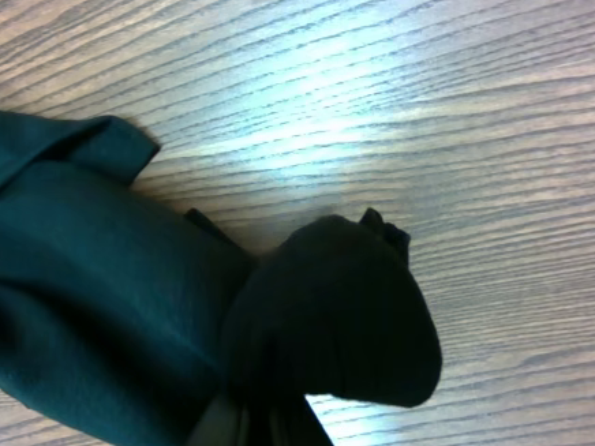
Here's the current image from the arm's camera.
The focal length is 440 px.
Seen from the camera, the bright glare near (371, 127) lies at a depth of 26.7 centimetres.
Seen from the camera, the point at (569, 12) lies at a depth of 24.9 centimetres.
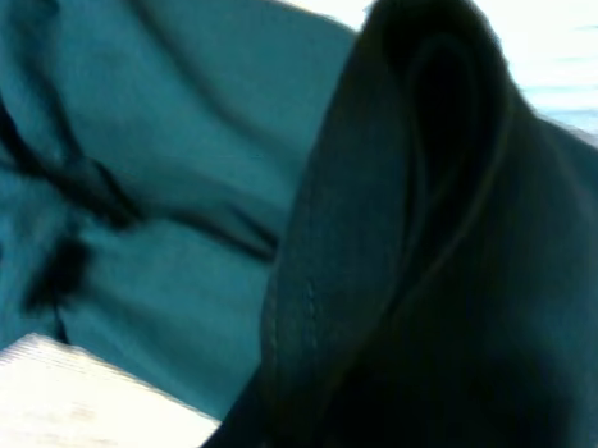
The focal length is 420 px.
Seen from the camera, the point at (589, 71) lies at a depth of 13.6 centimetres.
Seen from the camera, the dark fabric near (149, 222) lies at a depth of 18.8 centimetres.
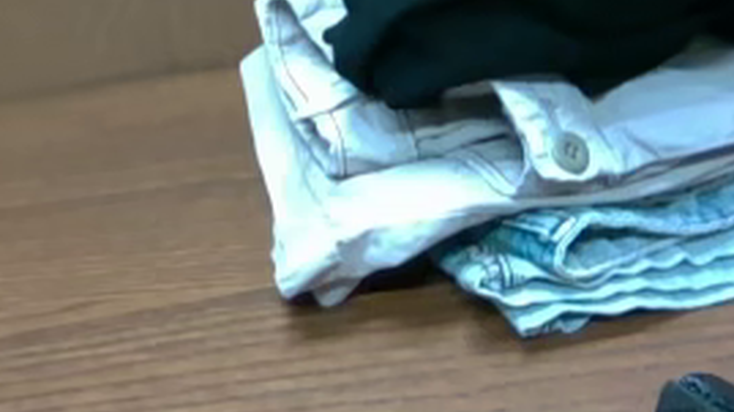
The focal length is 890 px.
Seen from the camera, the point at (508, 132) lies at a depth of 38.4 centimetres.
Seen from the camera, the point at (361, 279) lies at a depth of 38.5 centimetres.
